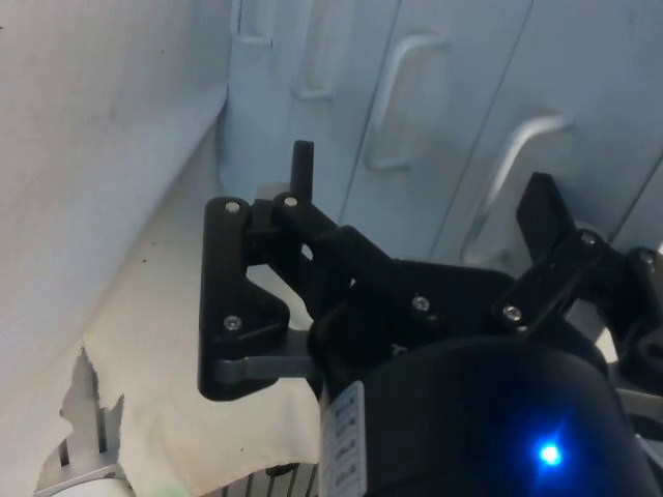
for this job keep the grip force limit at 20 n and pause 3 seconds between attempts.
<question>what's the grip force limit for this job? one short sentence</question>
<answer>the grip force limit is 20 n.</answer>
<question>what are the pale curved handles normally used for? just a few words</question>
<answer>pulling things open</answer>
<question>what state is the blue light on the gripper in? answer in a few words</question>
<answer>lit up</answer>
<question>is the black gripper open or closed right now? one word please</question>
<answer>open</answer>
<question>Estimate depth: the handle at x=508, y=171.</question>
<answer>10 in</answer>
